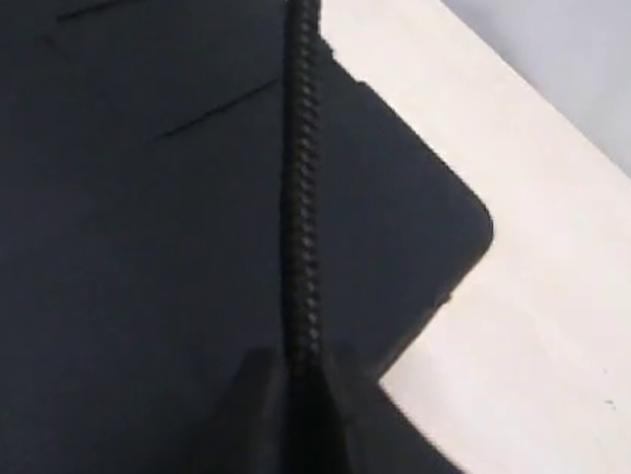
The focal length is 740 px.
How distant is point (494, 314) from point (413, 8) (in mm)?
190

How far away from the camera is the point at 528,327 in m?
0.31

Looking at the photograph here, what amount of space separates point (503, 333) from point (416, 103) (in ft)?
0.39

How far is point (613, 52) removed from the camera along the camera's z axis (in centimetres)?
39.7

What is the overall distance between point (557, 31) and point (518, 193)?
10.6cm

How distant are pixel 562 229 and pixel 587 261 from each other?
0.061ft

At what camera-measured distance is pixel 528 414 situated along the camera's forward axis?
278 mm

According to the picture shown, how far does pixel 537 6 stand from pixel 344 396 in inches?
14.11

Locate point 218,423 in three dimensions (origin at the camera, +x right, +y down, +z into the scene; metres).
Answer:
(-0.012, 0.022, 0.090)

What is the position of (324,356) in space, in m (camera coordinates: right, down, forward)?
(0.001, 0.018, 0.111)

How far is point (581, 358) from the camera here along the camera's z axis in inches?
12.31

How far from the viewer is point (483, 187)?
0.35 metres

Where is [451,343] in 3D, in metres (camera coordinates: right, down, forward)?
(0.050, 0.039, 0.277)

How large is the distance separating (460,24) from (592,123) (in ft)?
0.30

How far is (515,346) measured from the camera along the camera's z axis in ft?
0.97

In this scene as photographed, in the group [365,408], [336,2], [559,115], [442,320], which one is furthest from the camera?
[559,115]

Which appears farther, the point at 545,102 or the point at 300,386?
the point at 545,102

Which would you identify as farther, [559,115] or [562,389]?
[559,115]

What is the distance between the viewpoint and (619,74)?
40.1 cm

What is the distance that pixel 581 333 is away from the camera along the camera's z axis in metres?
0.32

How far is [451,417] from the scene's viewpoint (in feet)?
0.84

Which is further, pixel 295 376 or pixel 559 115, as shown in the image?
pixel 559 115

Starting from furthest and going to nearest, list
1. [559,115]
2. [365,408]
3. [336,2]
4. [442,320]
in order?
[559,115] > [336,2] > [442,320] > [365,408]
